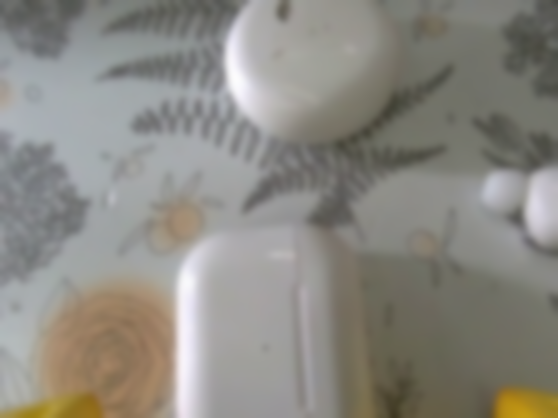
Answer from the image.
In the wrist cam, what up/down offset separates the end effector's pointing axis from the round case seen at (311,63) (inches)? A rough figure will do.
3 inches up
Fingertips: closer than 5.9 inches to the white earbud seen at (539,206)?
yes
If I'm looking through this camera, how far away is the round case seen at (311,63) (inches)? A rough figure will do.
4 inches
